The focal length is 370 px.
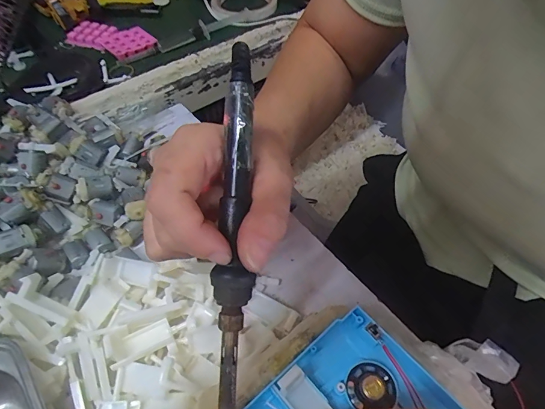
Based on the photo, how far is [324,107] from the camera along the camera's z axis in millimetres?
345

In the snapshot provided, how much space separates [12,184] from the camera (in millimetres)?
278

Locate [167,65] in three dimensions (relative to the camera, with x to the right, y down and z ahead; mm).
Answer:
(-127, -168, 446)

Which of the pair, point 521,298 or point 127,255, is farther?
point 521,298

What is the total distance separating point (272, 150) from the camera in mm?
211

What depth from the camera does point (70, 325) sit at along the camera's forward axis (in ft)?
0.806

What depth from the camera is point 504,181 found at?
0.221 m

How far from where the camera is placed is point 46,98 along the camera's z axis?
38.2 centimetres

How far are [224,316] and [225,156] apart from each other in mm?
81

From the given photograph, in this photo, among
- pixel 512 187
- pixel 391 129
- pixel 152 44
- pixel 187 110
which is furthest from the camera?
pixel 391 129

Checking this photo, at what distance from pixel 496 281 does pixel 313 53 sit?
0.265m

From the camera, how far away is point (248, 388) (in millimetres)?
213

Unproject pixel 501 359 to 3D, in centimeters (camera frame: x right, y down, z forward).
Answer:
(13.5, 9.2, 21.7)

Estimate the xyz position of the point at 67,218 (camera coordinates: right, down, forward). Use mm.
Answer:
(-167, 12, 299)

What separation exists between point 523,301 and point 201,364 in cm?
27.7

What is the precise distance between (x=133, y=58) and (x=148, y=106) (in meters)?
0.106

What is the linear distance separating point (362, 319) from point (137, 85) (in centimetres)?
34.9

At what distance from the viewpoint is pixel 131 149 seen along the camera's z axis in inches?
13.35

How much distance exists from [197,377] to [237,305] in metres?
0.093

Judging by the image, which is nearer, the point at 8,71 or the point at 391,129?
the point at 8,71

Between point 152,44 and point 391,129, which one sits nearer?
point 152,44

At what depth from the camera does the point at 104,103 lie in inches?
15.75

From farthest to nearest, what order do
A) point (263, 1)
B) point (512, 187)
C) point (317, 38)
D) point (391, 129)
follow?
point (391, 129)
point (263, 1)
point (317, 38)
point (512, 187)
